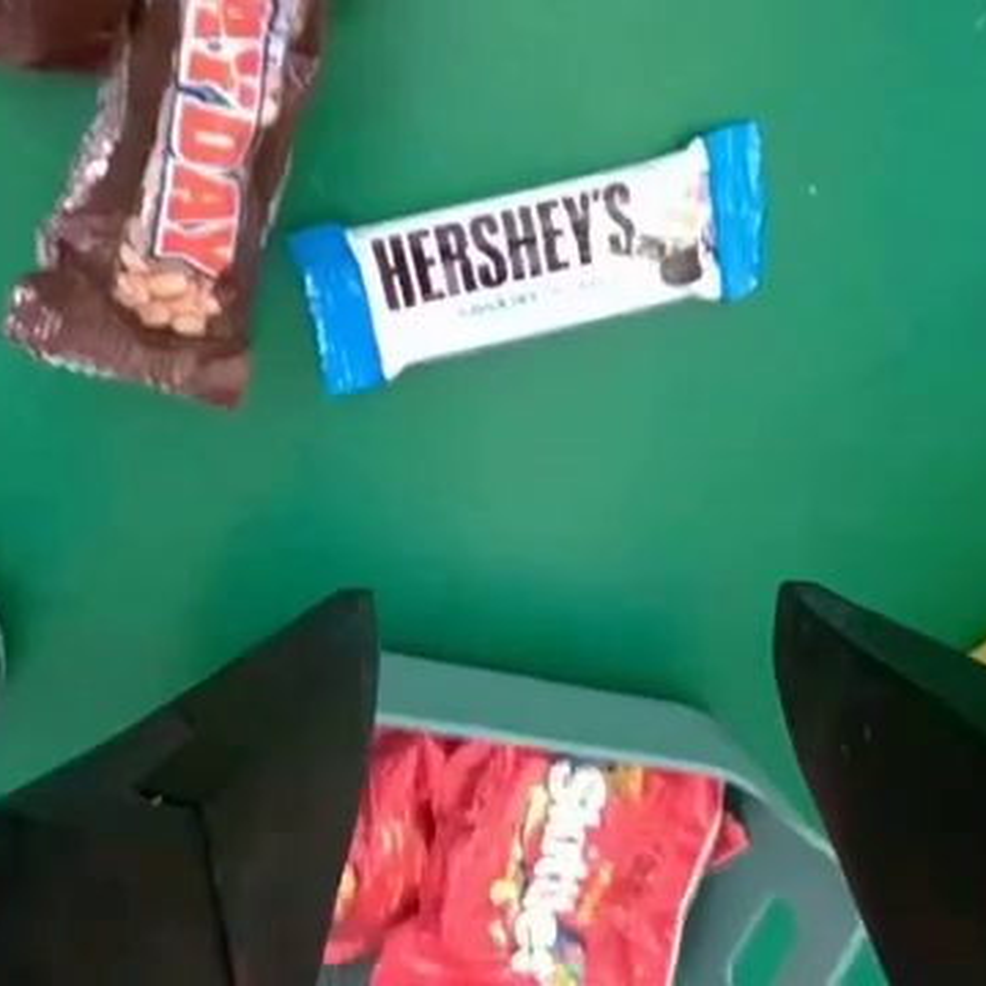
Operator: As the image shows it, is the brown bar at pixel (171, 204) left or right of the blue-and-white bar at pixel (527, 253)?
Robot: Left
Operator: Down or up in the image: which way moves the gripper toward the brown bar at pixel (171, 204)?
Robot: Up
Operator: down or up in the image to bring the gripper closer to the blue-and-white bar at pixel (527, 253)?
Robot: Up
